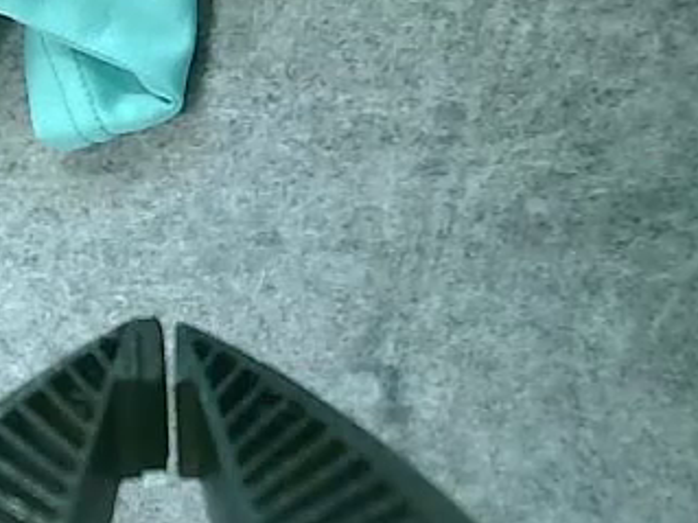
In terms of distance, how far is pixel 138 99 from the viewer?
238mm

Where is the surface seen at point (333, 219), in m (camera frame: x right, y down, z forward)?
(-0.004, -0.010, 0.243)

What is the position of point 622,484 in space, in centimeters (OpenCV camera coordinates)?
(6.0, 4.9, 23.6)

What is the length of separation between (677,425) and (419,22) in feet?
0.355

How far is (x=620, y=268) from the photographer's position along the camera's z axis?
235 millimetres

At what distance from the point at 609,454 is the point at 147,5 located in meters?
0.149

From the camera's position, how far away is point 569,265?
0.236m

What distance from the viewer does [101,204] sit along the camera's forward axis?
25.1cm

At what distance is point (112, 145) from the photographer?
25.0cm

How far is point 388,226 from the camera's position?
0.241m

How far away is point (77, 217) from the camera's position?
0.828ft

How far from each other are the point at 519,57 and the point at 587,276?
0.053 meters

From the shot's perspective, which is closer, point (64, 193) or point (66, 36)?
point (66, 36)

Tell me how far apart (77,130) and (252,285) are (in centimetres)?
5.9

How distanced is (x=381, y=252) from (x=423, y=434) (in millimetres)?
44

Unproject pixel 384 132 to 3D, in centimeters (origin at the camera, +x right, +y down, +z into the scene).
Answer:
(0.9, -3.1, 24.0)

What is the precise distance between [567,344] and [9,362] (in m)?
0.141

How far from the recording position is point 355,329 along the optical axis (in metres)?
0.243

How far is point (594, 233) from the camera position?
23.5 centimetres
